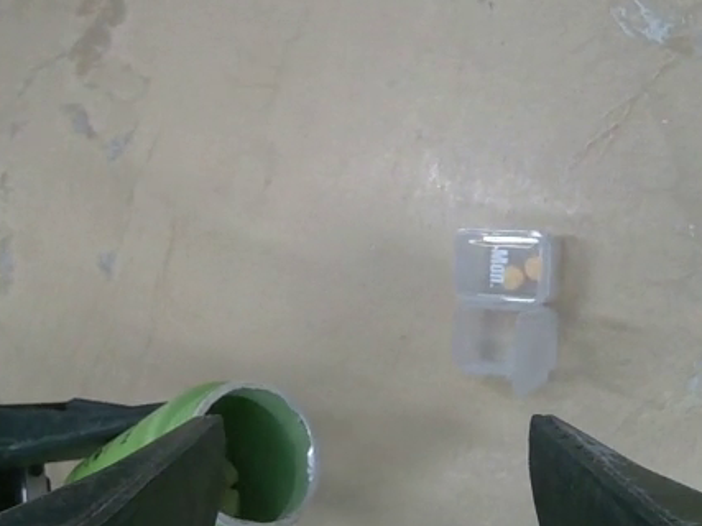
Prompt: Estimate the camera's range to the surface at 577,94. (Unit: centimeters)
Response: about 28.1cm

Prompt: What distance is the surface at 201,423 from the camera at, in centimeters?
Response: about 13.4cm

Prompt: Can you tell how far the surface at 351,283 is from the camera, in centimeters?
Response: about 34.3cm

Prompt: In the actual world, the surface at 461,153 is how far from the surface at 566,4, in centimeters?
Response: about 7.5cm

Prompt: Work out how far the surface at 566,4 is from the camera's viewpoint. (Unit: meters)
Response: about 0.283m

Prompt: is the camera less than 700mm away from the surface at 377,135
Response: yes

